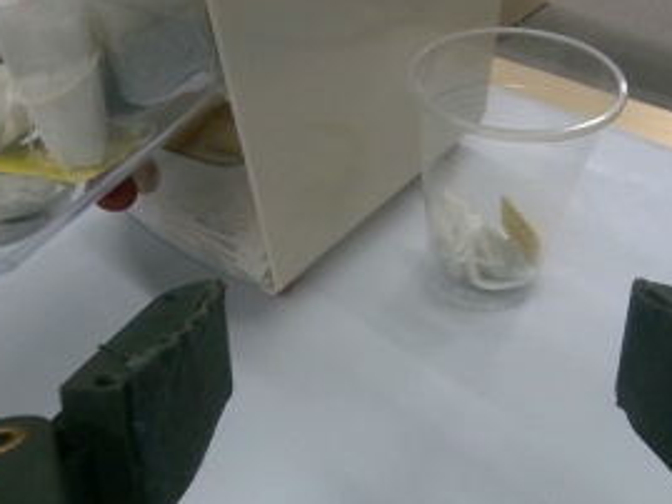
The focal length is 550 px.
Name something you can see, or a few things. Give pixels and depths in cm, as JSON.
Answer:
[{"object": "cup", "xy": [500, 160], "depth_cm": 16.4}, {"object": "box wall", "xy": [345, 96], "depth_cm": 19.5}]

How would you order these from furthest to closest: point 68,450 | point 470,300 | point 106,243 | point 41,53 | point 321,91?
point 106,243, point 470,300, point 321,91, point 41,53, point 68,450

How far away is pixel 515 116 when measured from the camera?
0.228m

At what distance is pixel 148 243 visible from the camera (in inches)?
10.55

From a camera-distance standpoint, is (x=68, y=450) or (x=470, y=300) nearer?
(x=68, y=450)

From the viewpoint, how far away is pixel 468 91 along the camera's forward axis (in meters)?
0.216

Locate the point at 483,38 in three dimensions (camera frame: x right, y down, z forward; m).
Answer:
(0.055, -0.080, 0.201)

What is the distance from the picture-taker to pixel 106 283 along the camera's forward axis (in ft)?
0.826

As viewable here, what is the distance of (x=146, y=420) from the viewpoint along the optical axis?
67 mm

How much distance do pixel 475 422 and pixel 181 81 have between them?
148 millimetres

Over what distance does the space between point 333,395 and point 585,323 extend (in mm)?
108

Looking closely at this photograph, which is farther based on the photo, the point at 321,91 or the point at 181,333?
the point at 321,91

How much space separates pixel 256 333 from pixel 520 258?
11.2cm

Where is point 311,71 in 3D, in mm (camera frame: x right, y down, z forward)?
(-7, -57, 175)

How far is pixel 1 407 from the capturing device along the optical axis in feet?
0.694

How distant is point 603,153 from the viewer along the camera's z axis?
29.5 cm

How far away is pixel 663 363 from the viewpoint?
0.259 feet

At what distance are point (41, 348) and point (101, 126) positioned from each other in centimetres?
13.4
